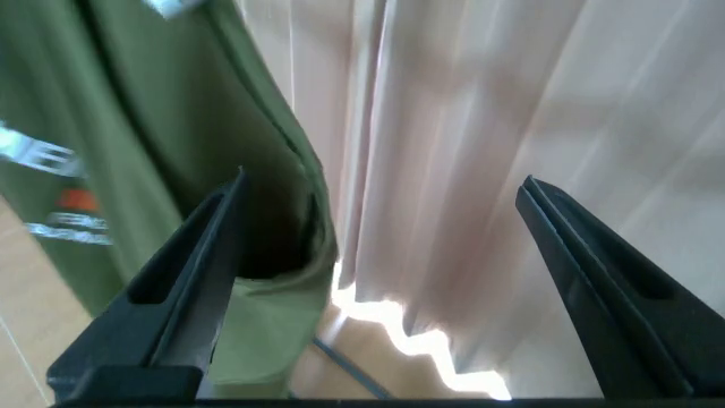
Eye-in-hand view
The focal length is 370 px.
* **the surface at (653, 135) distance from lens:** 44.5 cm
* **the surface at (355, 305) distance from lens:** 118.5 cm
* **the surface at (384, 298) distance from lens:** 112.5 cm
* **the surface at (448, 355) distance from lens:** 107.4 cm
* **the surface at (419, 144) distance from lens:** 66.6 cm
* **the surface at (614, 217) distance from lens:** 53.6 cm
